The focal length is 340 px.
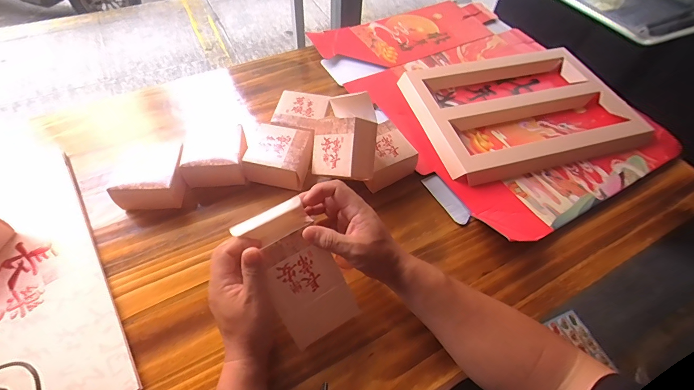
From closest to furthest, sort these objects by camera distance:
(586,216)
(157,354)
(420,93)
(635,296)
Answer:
(157,354) < (586,216) < (420,93) < (635,296)

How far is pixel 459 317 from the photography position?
377 mm

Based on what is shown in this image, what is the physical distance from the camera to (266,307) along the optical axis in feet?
1.18

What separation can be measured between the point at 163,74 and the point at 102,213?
1767 millimetres

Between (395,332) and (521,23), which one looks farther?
(521,23)

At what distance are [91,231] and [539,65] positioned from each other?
2.948 ft

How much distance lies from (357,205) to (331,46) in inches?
20.39

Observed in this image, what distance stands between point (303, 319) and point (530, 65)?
27.92 inches

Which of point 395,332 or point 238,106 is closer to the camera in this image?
point 395,332

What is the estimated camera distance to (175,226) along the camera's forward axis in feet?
1.67

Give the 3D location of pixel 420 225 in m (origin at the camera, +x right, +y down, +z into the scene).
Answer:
(0.112, 0.046, 0.523)

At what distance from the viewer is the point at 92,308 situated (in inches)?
16.92

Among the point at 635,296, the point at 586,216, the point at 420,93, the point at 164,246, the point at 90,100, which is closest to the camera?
the point at 164,246

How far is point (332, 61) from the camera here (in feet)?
2.46

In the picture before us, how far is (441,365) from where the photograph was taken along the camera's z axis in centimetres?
41.1

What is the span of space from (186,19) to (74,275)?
8.128 feet

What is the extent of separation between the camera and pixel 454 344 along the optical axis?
1.258 feet

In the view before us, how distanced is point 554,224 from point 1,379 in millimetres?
738

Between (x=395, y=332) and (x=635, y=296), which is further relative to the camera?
(x=635, y=296)

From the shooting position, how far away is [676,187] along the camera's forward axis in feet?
1.90

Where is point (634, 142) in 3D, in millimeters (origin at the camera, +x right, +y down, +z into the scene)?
(517, -94, 613)

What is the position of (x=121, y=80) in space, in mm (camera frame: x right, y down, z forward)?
(-1298, -661, 1962)

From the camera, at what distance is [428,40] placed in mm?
823
